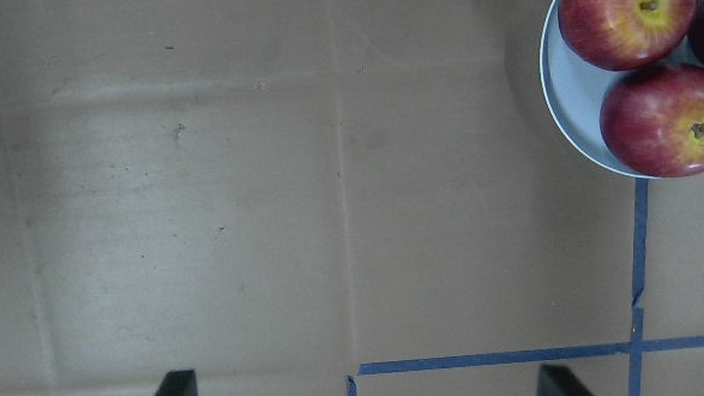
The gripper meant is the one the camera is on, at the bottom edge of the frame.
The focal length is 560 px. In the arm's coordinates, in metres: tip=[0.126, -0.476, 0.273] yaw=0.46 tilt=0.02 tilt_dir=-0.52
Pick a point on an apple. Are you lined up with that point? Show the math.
Apple: at (627, 5)
Where the gripper would land: (337, 213)
Offset right in the picture ≈ 0.176 m
Offset up in the picture ≈ 0.138 m
Picture right, in the arm's axes = (cos(yaw), sin(yaw)) = (cos(0.46), sin(0.46)) = (0.896, 0.444)
Picture up, in the arm's axes = (-sin(yaw), cos(yaw)) = (-0.444, 0.896)
Move = offset right × picture right + offset up × picture up = 0.176 × (0.896, 0.444) + 0.138 × (-0.444, 0.896) = (0.096, 0.202) m
Target = tip + move = (0.126, -0.476) + (0.096, 0.202) = (0.222, -0.274) m
Length of the move = √(0.096² + 0.202²) = 0.224 m
Lined up (within 0.02 m)? 0.224 ≥ 0.02, so no
